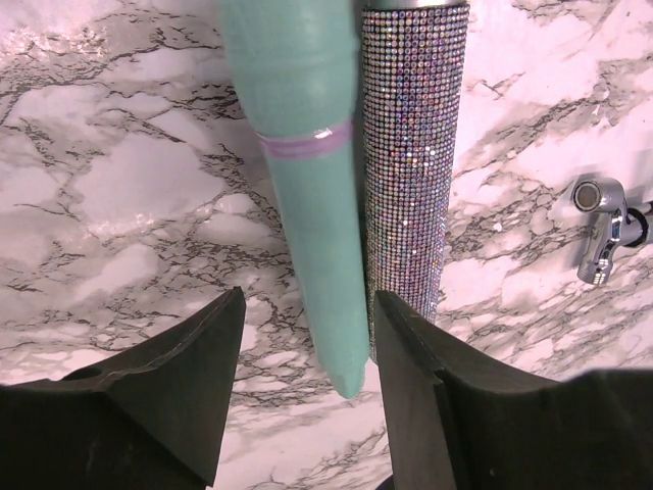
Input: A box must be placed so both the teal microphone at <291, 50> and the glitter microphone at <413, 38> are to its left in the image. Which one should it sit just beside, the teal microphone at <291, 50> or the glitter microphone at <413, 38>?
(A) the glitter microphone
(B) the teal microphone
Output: A
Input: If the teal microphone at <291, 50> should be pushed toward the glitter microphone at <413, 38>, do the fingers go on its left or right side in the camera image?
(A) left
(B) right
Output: A
